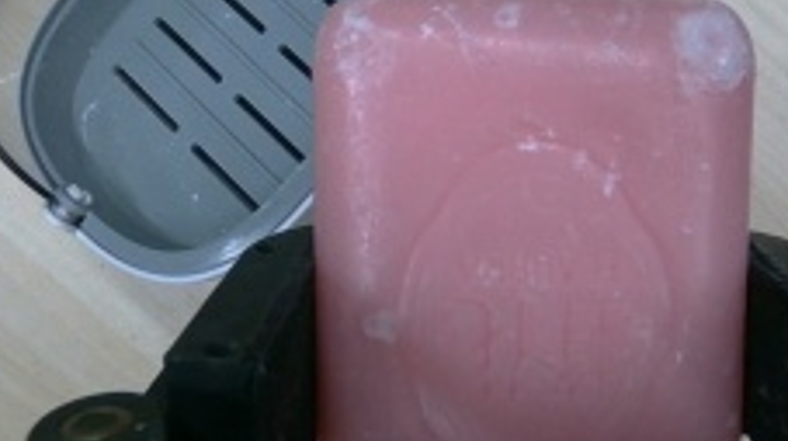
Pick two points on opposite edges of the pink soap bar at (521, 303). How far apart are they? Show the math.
Actual span ≈ 4.8 cm
Opposite edges: (321, 303), (744, 303)
Span in the image = 744 − 321 = 423 px
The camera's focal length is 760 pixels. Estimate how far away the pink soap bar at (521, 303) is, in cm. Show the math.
Depth = focal length × actual span ÷ span in the image = 760 × 4.8 ÷ 423 = 8.6 cm
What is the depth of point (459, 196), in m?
0.082
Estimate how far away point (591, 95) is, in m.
0.080
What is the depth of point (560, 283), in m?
0.082
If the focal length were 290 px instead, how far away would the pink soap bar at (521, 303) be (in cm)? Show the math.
Depth = focal length × actual span ÷ span in the image = 290 × 4.8 ÷ 423 = 3.3 cm
